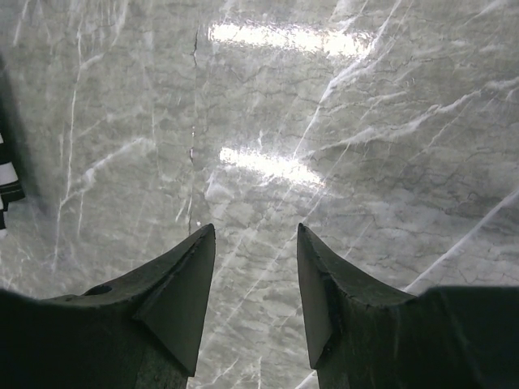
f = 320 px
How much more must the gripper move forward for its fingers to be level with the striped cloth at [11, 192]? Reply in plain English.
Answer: 13.1 centimeters from the fingertips.
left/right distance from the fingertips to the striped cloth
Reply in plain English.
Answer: 26.6 centimeters left, approximately.
